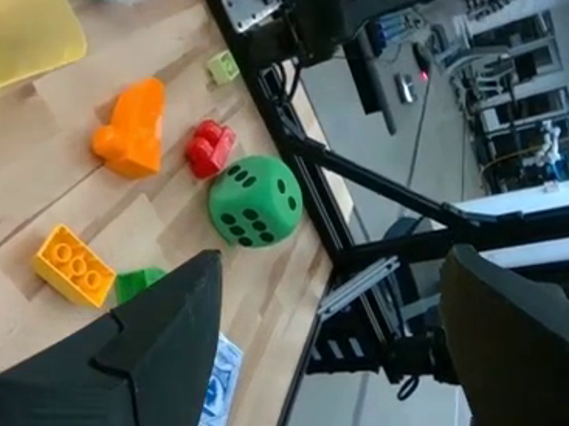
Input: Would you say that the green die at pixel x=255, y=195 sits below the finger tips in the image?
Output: no
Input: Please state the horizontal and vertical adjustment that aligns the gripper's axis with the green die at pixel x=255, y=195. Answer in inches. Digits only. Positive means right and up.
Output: (-1.7, -5.5)
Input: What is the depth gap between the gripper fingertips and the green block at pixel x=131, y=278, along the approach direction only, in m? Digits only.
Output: 0.271
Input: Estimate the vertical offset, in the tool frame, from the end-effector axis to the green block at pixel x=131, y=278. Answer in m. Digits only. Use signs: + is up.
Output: -0.166
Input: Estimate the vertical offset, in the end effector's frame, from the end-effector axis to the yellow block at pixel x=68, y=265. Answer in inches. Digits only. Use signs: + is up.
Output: -5.0
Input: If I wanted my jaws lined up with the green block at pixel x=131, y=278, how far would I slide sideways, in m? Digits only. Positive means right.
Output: -0.140
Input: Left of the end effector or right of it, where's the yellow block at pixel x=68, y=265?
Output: left
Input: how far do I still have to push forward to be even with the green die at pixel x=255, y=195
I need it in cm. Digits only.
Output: 39.1
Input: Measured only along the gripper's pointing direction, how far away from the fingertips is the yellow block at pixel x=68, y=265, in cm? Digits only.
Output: 22.3
